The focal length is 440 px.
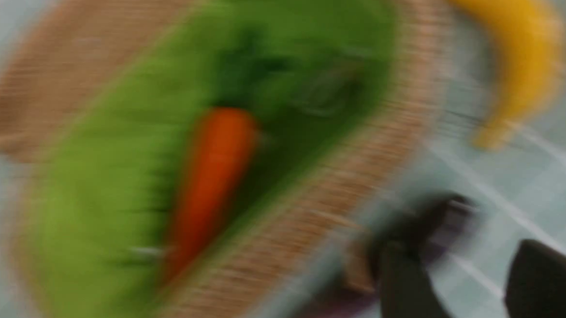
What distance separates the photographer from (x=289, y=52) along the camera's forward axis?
309mm

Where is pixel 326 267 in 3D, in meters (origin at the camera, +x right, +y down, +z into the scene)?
(0.033, 0.081, 0.324)

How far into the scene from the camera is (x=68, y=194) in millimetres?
295

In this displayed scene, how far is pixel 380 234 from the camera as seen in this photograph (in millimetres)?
317

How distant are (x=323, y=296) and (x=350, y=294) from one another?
0.068 feet

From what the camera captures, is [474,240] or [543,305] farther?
[474,240]

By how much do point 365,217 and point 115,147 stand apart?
18.6 cm

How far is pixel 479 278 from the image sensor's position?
300 mm

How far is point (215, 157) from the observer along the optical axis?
299 mm

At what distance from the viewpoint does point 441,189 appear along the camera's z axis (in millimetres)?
314

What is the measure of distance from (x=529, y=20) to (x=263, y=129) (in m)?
0.189

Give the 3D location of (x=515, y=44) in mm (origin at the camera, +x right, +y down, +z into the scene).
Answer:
(152, -75, 286)

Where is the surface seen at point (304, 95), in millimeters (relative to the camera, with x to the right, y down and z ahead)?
(15, -45, 309)

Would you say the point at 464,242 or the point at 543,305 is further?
the point at 464,242

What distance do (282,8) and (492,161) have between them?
0.599 feet

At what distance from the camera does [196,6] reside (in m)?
0.304

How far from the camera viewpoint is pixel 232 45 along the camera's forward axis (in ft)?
1.026

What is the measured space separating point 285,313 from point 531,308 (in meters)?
0.243

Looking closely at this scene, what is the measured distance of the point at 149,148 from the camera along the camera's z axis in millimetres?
310

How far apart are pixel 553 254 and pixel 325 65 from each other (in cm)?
21.9

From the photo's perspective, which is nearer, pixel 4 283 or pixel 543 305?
pixel 543 305
